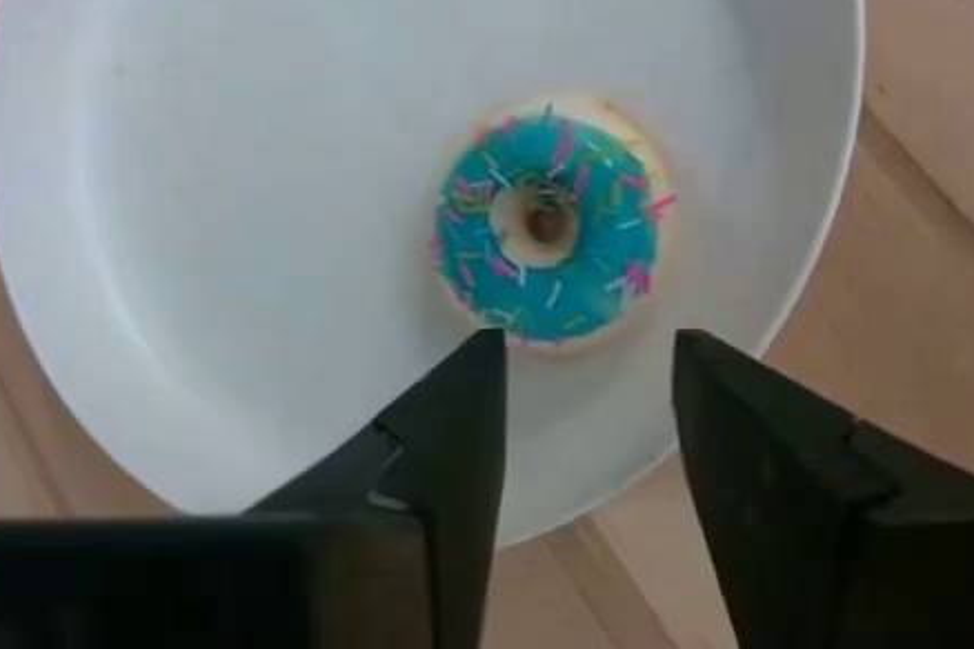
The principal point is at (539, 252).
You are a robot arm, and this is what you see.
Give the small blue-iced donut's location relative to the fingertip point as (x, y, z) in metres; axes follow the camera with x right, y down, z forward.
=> (-0.008, -0.022, 0.028)
